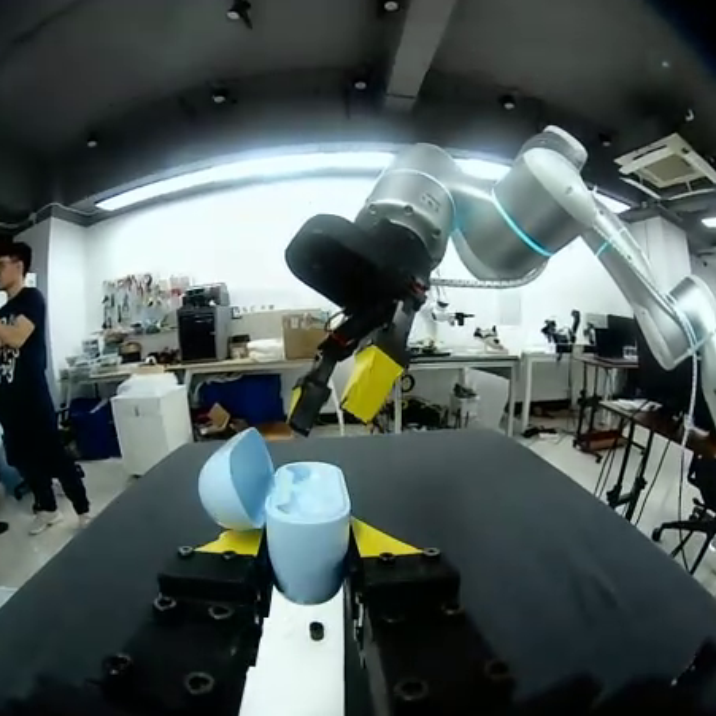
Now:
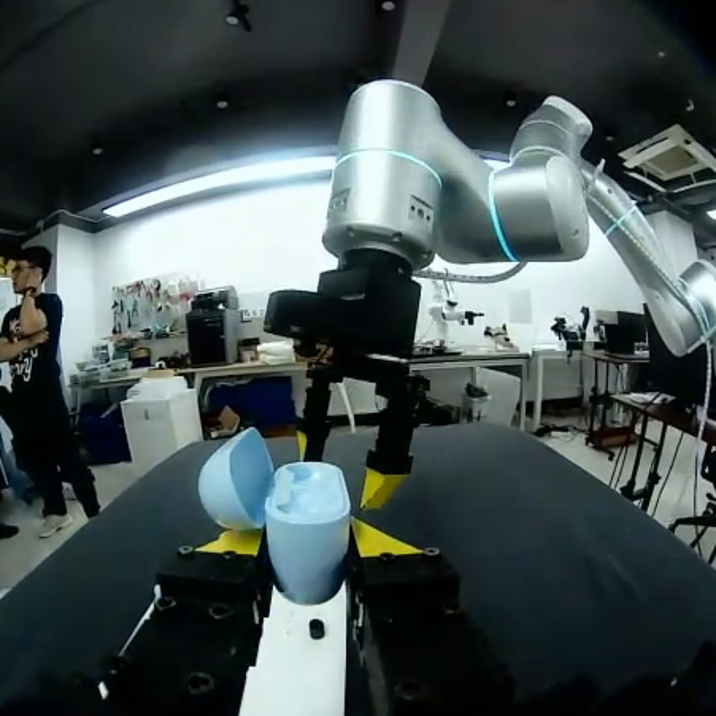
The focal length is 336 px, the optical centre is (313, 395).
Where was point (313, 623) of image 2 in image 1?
[313, 624]
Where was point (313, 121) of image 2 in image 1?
[311, 118]
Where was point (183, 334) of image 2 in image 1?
[173, 329]
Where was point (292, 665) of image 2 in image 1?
[292, 666]
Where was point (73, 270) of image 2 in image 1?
[64, 263]
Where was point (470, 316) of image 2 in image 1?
[460, 317]
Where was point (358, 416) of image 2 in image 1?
[346, 414]
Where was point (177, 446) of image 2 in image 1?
[169, 444]
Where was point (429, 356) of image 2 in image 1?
[419, 356]
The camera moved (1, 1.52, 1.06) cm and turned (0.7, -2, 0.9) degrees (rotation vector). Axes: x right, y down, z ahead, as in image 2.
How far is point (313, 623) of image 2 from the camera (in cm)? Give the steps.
Match in image 1: (313, 624)
Lens distortion: too large to triangulate
Depth ≈ 19.3 cm
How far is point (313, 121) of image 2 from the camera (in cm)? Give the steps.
Match in image 1: (311, 118)
Lens distortion: too large to triangulate
Depth ≈ 222.2 cm
